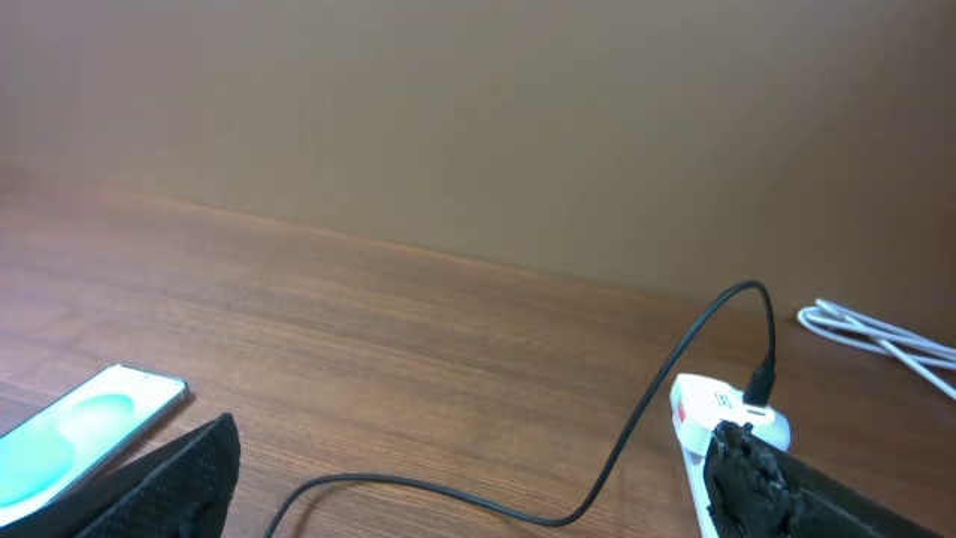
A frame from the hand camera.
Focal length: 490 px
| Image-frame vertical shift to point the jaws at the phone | down |
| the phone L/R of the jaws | left |
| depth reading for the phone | 0.290 m |
